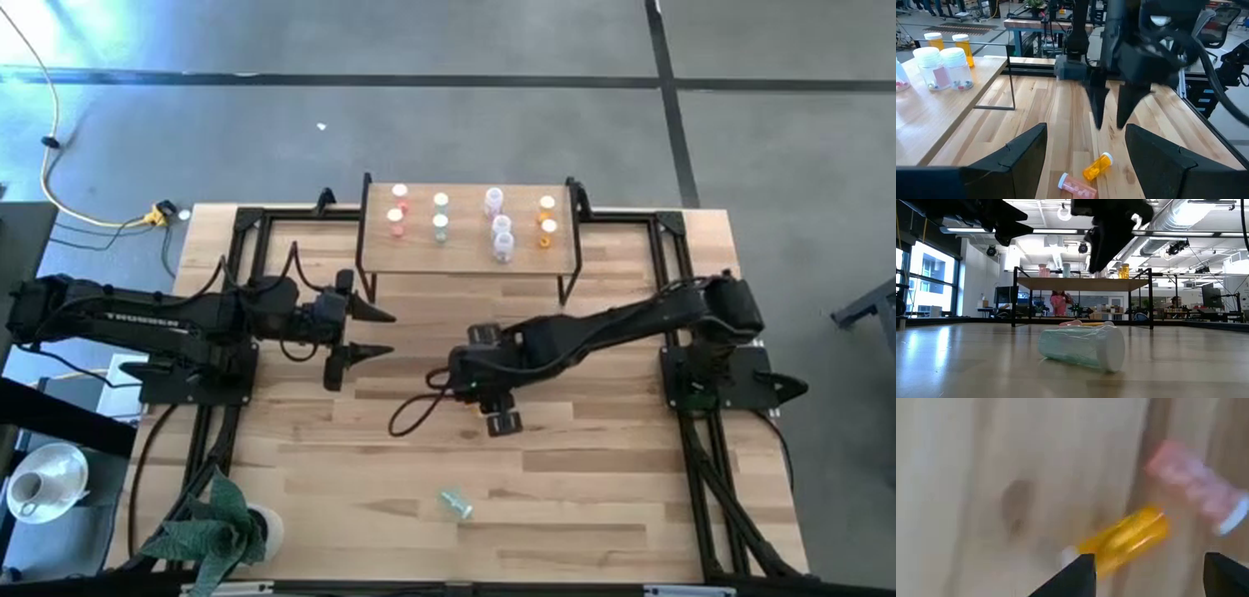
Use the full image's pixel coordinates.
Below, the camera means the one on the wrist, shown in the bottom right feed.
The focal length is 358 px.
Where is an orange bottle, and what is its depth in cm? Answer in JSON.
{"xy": [1120, 538], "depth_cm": 20.6}
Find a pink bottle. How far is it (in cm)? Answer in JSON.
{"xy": [1196, 488], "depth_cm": 22.4}
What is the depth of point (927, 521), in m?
0.204
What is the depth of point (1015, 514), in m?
0.210
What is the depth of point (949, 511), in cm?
20.5
